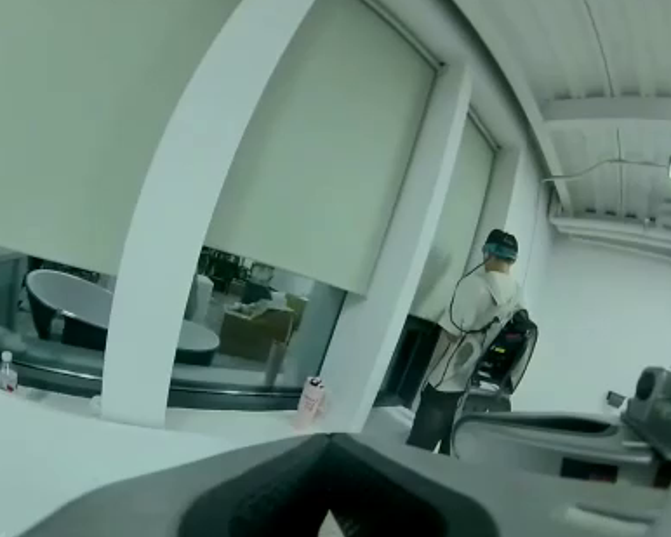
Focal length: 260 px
Prompt: Work out how far the surface at (x=522, y=148) is from the camera's viewpoint. Roughly is fine. Say it as you would aloud.
Response: One hundred seventy-seven centimetres

Prompt: Checking: how far is the surface at (x=459, y=195) from my camera right now? Roughly is fine. Say it as you would aloud.
Response: One hundred sixty-five centimetres

Prompt: need distance the surface at (x=101, y=240) to the surface at (x=458, y=167)
Roughly is fine. Say it as you would aloud.
Response: One hundred eighty-six centimetres

Prompt: the surface at (x=431, y=162) or the surface at (x=431, y=296) nearer to camera
Response: The surface at (x=431, y=162)

